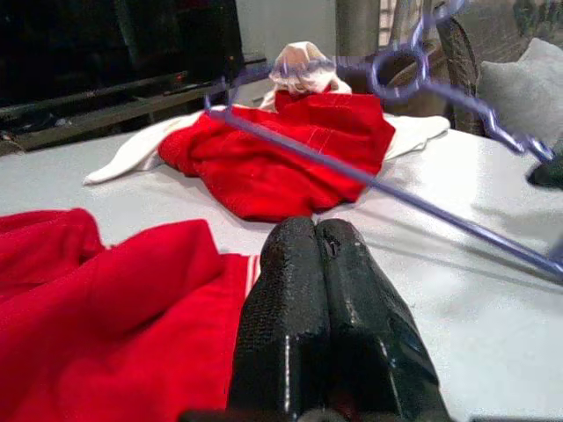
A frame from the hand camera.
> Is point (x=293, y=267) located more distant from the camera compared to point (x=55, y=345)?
no
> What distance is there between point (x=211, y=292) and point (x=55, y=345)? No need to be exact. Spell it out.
eight centimetres
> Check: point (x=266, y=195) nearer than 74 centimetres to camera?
yes
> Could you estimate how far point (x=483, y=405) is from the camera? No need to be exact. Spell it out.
sixteen centimetres
